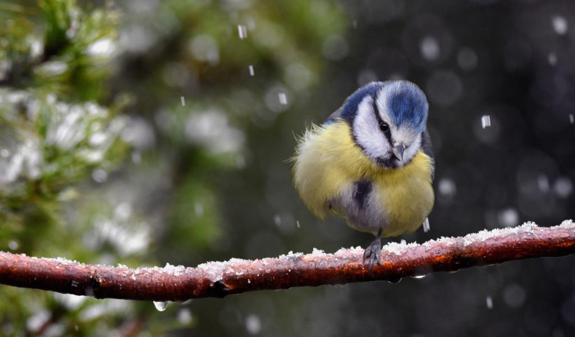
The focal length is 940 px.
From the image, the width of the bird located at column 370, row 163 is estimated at 5.1 centimeters.
